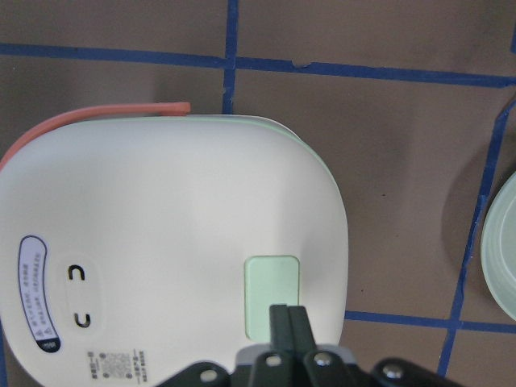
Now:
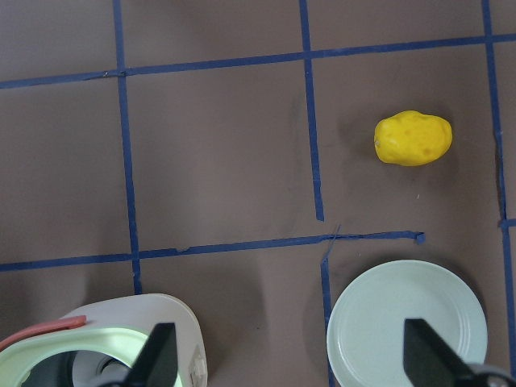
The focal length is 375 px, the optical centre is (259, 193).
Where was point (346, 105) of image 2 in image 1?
out of view
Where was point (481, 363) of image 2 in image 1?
out of view
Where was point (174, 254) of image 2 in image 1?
[287, 69]
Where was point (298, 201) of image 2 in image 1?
[491, 16]
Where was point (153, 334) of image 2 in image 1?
on the gripper
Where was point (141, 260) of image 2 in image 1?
[238, 71]
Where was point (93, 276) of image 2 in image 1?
[164, 83]
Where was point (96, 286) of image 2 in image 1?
[167, 99]
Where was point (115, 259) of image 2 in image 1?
[200, 63]
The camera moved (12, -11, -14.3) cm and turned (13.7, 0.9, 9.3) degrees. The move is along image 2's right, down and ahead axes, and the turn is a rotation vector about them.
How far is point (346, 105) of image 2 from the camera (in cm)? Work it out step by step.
Match in image 1: out of view, so can't triangulate
Depth ~ 48.9 cm
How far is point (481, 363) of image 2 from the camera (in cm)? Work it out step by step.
Match in image 1: out of view, so can't triangulate
Depth ~ 47.4 cm
